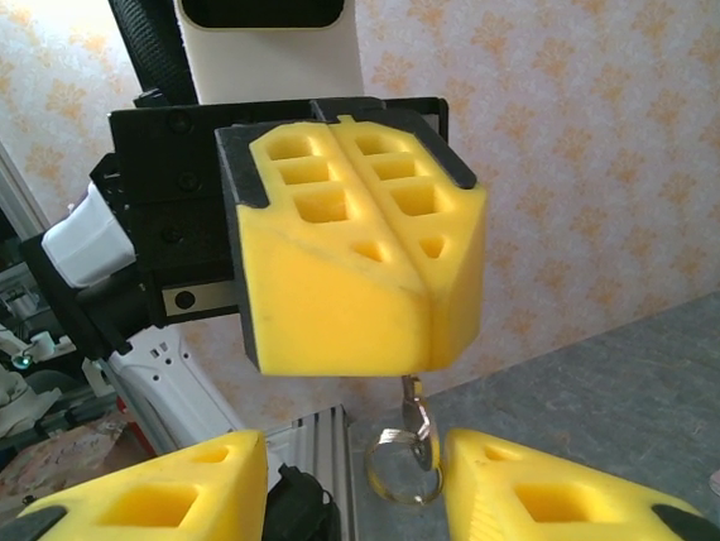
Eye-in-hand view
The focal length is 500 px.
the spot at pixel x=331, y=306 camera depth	0.083 metres
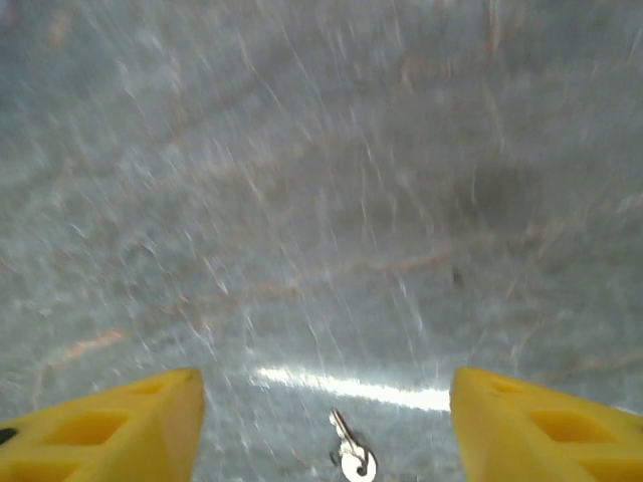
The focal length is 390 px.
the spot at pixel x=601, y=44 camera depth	0.120 metres
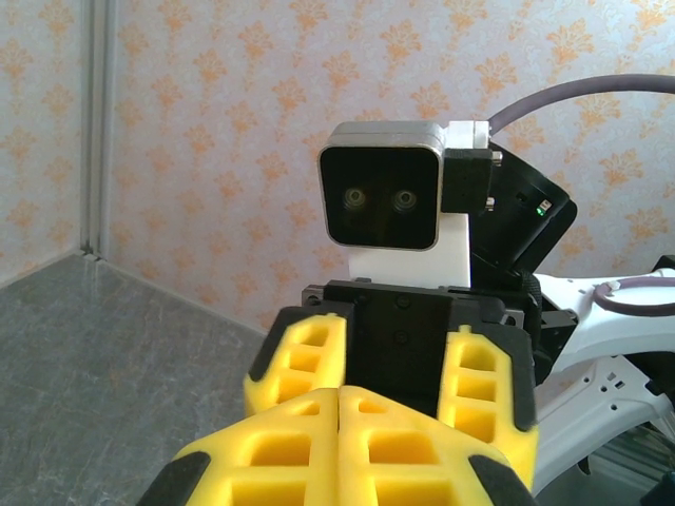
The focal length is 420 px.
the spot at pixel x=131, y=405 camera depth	0.564 metres
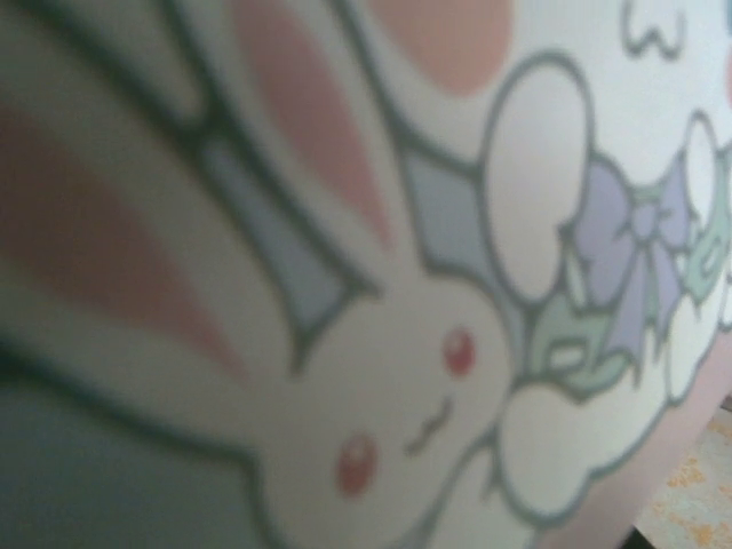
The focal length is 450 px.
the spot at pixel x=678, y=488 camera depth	0.583 metres
